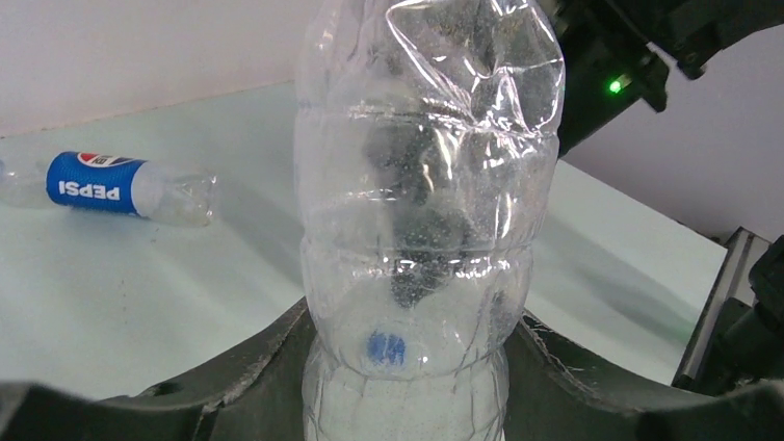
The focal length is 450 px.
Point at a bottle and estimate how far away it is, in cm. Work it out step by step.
Pixel: (160, 191)
Edges: (91, 208), (98, 154)
Apparent span = √((98 − 91)² + (208 − 154)²) = 54 px
True span ≈ 5.2 cm
Depth = focal length × true span ÷ apparent span = 450 × 5.2 ÷ 54 = 43.3 cm
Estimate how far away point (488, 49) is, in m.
0.083
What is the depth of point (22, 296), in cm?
36.1
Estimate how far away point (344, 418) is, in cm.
9.7
